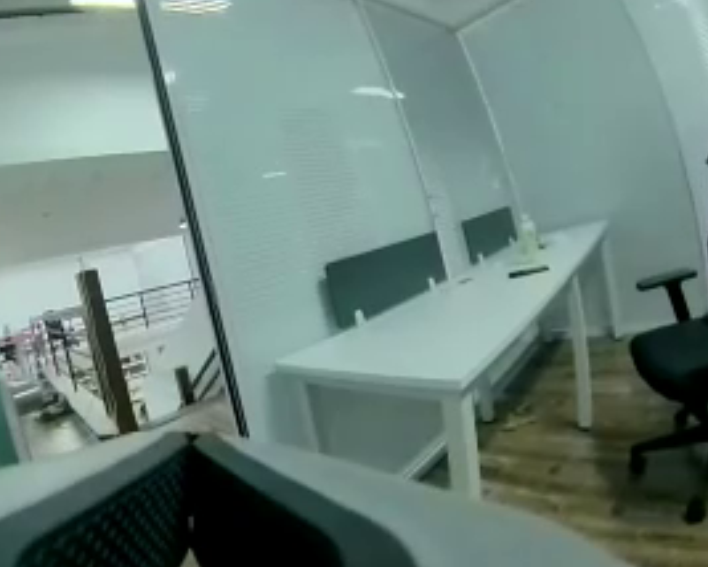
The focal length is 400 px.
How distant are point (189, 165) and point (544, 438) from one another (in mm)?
1876

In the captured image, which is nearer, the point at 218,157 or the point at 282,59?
the point at 218,157

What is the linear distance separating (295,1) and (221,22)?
19.37 inches

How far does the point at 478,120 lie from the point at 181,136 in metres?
2.20

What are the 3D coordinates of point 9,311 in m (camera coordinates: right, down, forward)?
(-2.719, 0.322, 2.434)

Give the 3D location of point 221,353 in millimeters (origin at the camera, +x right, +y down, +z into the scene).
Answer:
(-372, 212, 1120)

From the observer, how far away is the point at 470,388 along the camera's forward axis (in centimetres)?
89.2

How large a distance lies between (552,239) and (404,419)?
1.44 meters

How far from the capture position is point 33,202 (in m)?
2.40

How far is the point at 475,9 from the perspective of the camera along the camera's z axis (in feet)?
8.45

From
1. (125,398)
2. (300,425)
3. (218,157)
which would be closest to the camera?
(218,157)

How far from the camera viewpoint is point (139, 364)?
4265mm

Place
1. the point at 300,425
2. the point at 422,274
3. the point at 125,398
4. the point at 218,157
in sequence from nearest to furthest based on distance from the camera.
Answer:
the point at 218,157 < the point at 300,425 < the point at 422,274 < the point at 125,398

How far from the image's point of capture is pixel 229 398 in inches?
45.08

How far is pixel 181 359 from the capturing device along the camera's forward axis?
4291 millimetres

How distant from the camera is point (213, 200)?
3.656 feet

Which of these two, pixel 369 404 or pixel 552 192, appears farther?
pixel 552 192

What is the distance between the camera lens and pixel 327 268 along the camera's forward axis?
54.61 inches

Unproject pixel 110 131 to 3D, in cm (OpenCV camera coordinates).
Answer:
(-176.8, -115.1, 245.3)

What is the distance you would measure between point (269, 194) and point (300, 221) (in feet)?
0.50

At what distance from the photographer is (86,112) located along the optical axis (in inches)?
91.09

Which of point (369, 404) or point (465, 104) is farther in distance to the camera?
point (465, 104)

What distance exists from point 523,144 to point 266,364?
243.7cm
